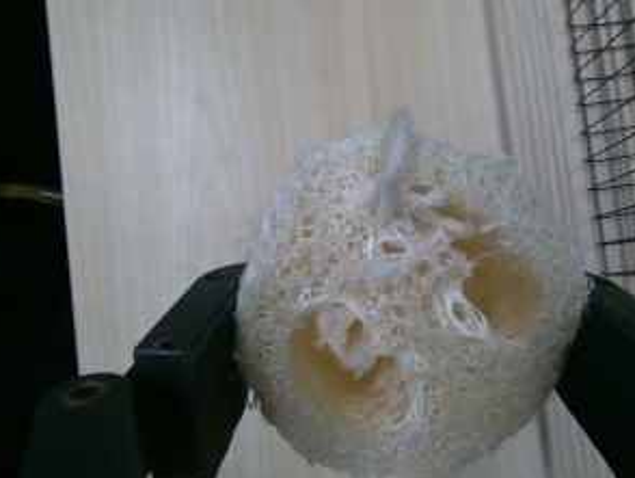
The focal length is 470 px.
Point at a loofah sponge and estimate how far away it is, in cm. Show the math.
Position in the image: (409, 306)
Edge pixels: (339, 470), (466, 155)
Span in the image = sqrt((466 - 339)^2 + (470 - 155)^2) = 340 px
Actual span: about 4.9 cm
Distance from the camera = focal length * actual span / span in the image = 470 * 4.9 / 340 = 6.8 cm
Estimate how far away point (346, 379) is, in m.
0.071
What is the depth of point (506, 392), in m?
0.069
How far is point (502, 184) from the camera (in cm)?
6.4
